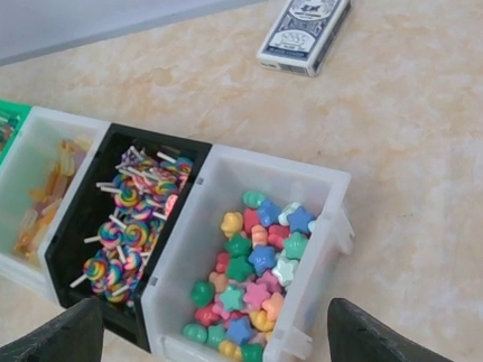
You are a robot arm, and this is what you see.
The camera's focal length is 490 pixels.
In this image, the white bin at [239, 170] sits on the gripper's right.
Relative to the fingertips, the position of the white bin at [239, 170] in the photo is higher.
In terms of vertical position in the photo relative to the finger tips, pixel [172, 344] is further down.
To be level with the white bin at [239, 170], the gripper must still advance 23 centimetres.
